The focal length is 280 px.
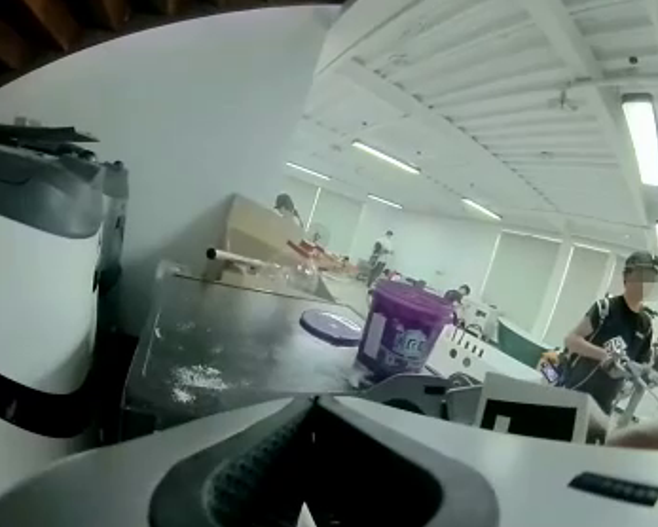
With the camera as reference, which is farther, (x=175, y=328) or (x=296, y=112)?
(x=296, y=112)

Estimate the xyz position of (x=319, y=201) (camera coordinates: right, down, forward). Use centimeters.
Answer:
(-22.3, -149.5, 683.7)

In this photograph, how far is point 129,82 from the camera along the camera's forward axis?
1.128 metres

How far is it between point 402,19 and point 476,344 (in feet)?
10.194

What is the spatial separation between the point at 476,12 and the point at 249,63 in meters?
1.414

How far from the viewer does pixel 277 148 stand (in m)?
1.651

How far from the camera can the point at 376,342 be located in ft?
1.729

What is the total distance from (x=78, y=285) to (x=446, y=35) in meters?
2.384

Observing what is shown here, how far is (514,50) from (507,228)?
4577mm

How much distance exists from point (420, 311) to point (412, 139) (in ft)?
12.178

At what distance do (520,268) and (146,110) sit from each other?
6.329 m

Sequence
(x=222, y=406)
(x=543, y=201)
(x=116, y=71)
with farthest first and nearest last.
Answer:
1. (x=543, y=201)
2. (x=116, y=71)
3. (x=222, y=406)

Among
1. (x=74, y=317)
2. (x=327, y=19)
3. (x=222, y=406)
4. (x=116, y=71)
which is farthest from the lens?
(x=327, y=19)

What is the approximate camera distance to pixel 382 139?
393.3cm

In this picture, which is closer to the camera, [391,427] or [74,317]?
[391,427]

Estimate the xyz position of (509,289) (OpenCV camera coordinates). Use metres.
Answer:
(3.654, 0.524, 5.352)

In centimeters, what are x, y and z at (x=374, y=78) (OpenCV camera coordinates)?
(44.2, -171.7, 239.0)

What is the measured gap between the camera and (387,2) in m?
1.234

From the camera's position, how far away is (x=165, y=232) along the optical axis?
145.6 centimetres

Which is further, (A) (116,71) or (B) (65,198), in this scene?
(A) (116,71)

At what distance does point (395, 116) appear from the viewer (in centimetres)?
307.1

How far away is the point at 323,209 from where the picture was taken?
6817 millimetres

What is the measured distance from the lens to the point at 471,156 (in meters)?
3.437
